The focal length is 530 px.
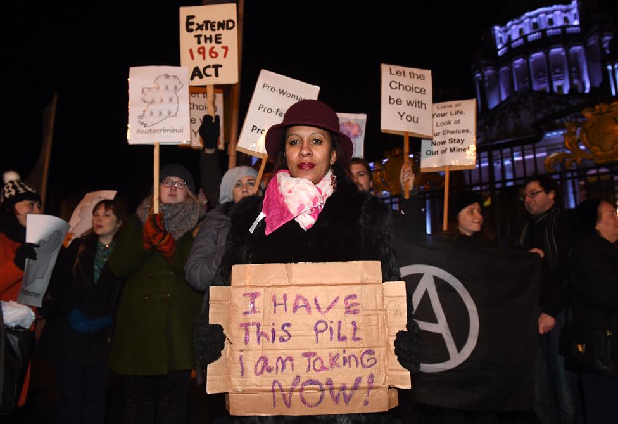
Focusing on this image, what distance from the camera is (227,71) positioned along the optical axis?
4625 mm

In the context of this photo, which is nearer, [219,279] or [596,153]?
[219,279]

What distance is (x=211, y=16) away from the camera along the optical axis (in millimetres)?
4711

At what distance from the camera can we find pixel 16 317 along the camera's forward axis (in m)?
4.01

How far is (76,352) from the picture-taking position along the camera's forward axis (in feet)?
14.8

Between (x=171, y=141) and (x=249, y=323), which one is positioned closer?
(x=249, y=323)

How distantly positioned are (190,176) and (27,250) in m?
1.39

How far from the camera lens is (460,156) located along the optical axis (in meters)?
5.68

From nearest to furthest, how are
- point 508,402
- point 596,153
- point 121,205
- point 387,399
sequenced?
point 387,399 < point 508,402 < point 121,205 < point 596,153

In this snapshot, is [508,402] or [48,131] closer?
[508,402]

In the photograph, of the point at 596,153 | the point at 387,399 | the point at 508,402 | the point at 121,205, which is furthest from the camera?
the point at 596,153

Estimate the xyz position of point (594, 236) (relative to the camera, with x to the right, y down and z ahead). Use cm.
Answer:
(227, 19, 422)

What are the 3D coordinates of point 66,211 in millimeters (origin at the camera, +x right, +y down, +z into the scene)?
(-3038, -8, 6629)

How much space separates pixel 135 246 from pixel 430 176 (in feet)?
21.7

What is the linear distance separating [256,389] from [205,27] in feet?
11.7

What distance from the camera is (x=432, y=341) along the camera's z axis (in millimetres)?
4234

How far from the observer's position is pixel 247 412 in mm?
2143

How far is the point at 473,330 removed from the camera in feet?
13.8

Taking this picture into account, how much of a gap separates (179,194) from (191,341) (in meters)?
1.18

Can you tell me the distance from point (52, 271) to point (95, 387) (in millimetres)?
1052

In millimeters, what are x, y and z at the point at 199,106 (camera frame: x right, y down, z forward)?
(-1171, -1133, 5680)

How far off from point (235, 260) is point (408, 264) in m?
2.13

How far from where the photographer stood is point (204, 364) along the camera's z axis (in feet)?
7.29
